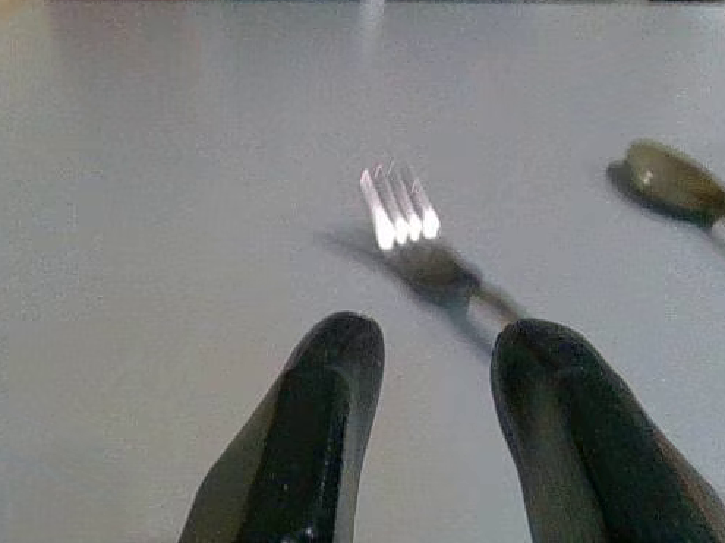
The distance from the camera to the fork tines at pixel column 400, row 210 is 9.3in.
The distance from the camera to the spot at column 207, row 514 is 2.5in.
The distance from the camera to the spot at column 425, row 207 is 9.4in.
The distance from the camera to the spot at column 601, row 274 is 8.5in.
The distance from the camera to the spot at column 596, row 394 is 2.8in.
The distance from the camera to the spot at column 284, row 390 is 3.1in.
